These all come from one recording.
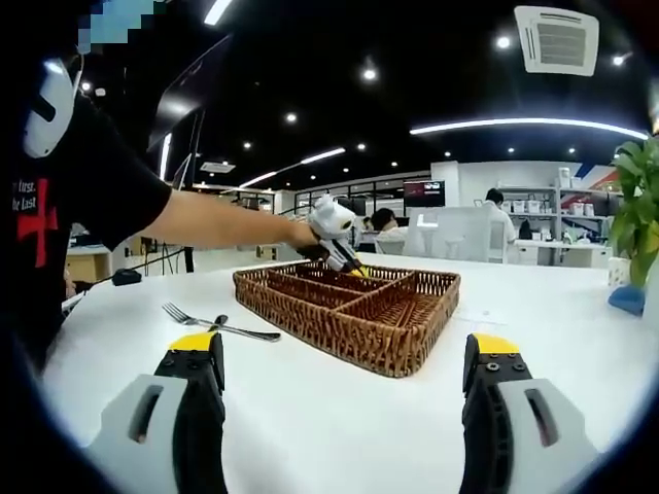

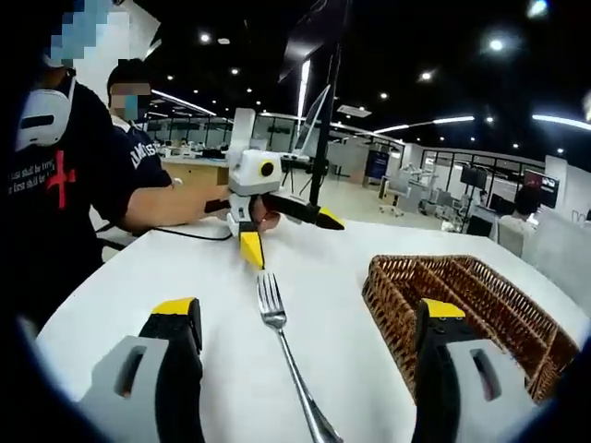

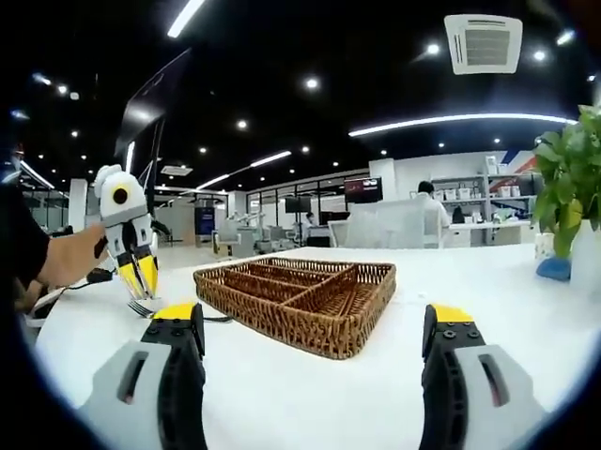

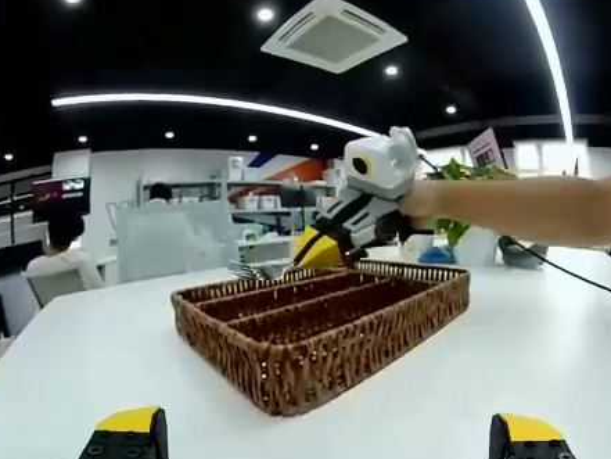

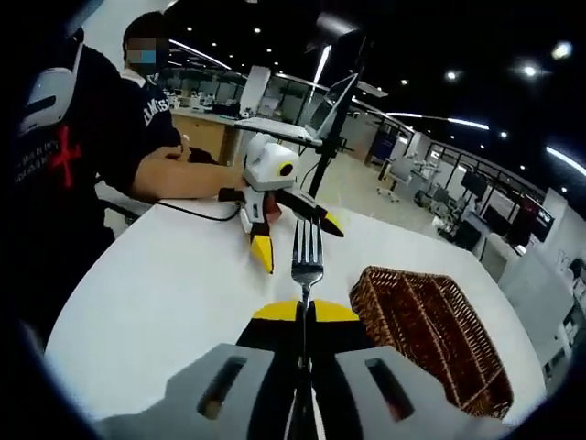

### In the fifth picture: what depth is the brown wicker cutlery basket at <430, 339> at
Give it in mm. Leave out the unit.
176

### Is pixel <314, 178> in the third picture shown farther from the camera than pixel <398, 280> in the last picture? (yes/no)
Yes.

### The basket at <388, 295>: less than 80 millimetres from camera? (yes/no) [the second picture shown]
No.

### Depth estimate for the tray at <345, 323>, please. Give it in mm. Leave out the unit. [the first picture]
203

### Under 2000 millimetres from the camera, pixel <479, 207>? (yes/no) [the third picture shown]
No.

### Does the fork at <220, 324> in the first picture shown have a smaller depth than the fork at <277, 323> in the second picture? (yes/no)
No.

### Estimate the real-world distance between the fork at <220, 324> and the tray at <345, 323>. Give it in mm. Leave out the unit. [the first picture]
198

